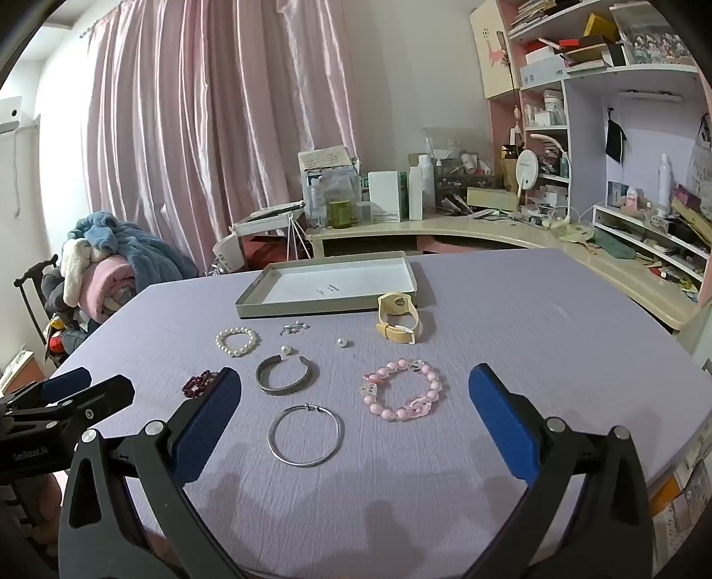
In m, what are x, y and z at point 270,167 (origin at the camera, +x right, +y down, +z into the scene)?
(-0.381, -0.550, 1.106)

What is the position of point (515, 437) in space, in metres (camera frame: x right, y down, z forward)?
(0.051, 0.047, 0.068)

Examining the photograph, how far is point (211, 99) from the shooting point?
0.91m

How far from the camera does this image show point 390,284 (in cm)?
49.4

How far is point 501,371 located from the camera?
10.61 inches

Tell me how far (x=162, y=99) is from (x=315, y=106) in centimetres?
83.4

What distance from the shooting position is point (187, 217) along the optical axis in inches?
46.00

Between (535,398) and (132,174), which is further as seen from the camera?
(132,174)

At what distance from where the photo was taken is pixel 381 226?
937mm

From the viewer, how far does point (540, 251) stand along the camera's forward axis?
0.57 metres

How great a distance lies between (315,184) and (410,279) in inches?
22.99

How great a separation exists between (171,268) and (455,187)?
136.5 centimetres

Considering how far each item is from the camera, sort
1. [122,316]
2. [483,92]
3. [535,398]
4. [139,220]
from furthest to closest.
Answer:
[139,220] → [483,92] → [122,316] → [535,398]

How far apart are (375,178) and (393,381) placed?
2.688ft

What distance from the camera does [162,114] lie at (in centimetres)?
91.7

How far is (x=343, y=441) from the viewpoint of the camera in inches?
8.73

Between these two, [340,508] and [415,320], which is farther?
[415,320]

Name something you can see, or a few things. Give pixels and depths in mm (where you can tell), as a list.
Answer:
- pink bead bracelet (403, 394)
- open silver cuff (287, 379): 302 mm
- thin silver hoop (305, 435)
- cream watch (398, 319)
